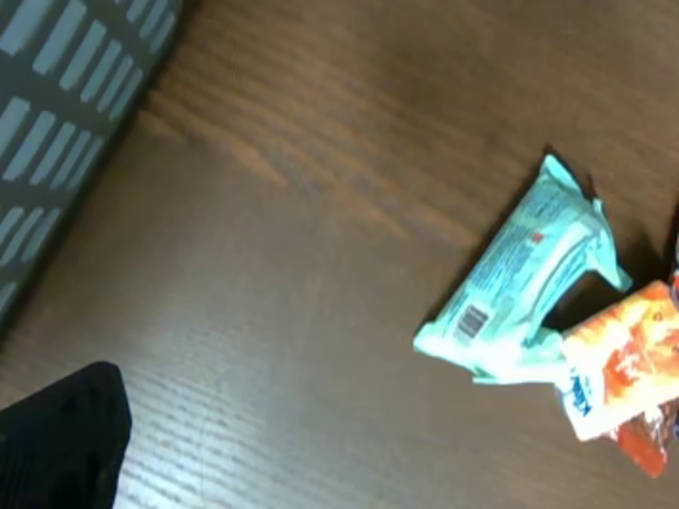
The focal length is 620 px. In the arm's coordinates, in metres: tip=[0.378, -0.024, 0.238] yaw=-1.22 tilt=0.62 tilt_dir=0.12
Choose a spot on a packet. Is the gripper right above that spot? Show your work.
Packet: at (634, 351)
Going straight down, the gripper lands at: (340, 307)
Error right in the picture ≈ 0.139 m
Error up in the picture ≈ -0.018 m
Picture right, in the arm's axes = (cos(yaw), sin(yaw)) = (cos(-1.22), sin(-1.22)) = (0.344, -0.939)
Picture up, in the arm's axes = (-sin(yaw), cos(yaw)) = (0.939, 0.344)
Move = error right · picture right + error up · picture up = 0.139 · (0.344, -0.939) + (-0.018) · (0.939, 0.344) = (0.031, -0.137) m
Target = tip + move = (0.378, -0.024) + (0.031, -0.137) = (0.409, -0.161) m
Distance to move = √(0.031² + (-0.137)²) = 0.140 m
Lined up (within 0.02 m)? 0.140 ≥ 0.02, so no
